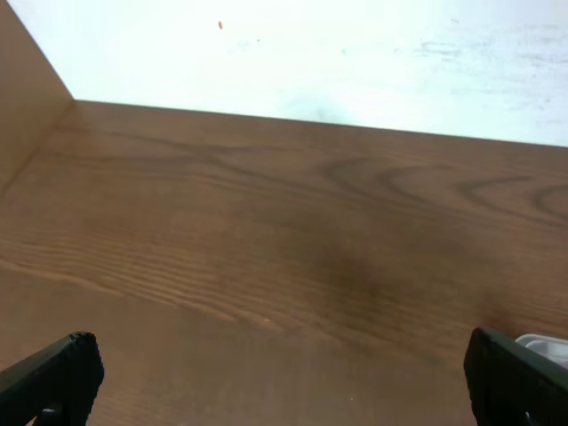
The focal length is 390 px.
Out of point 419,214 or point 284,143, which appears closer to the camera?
point 419,214

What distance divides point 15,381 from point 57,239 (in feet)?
1.90

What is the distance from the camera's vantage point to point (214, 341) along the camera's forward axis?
461 millimetres

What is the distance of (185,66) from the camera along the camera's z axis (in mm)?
608

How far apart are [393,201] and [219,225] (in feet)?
0.82

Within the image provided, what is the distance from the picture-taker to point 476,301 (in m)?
0.46

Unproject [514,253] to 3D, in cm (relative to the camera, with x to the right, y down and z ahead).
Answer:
(28.9, 5.1, 48.7)

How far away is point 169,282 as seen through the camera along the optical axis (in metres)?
0.51

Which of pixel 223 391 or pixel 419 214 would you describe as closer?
pixel 223 391

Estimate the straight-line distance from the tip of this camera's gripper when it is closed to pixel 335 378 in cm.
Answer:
36.9

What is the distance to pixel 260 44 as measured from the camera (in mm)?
540

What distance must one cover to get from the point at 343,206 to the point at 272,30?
260 millimetres

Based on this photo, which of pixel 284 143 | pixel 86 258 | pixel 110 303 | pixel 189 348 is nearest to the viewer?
pixel 189 348

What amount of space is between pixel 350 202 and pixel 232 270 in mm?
191

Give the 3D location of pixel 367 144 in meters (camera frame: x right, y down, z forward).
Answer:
(0.130, -0.107, 0.606)

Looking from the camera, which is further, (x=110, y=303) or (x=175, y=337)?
(x=110, y=303)

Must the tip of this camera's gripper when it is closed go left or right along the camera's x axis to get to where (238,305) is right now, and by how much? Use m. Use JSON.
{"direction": "left", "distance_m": 0.054}

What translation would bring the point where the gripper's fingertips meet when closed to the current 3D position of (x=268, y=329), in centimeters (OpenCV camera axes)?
(-1.6, 10.7, 36.8)

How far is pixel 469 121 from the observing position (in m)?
0.57

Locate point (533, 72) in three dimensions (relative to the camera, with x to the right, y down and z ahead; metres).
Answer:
(0.310, -0.174, 0.482)

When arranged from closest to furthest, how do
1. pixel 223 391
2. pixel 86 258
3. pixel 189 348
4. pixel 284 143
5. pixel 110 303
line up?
pixel 223 391 → pixel 189 348 → pixel 110 303 → pixel 86 258 → pixel 284 143

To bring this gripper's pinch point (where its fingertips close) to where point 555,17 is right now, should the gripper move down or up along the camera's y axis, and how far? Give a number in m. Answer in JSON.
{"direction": "up", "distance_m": 0.247}

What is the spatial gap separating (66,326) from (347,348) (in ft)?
1.18

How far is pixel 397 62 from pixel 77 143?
0.55 meters

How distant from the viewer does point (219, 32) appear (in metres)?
0.54

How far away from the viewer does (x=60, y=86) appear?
2.345 ft

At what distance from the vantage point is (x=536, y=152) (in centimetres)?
56.8
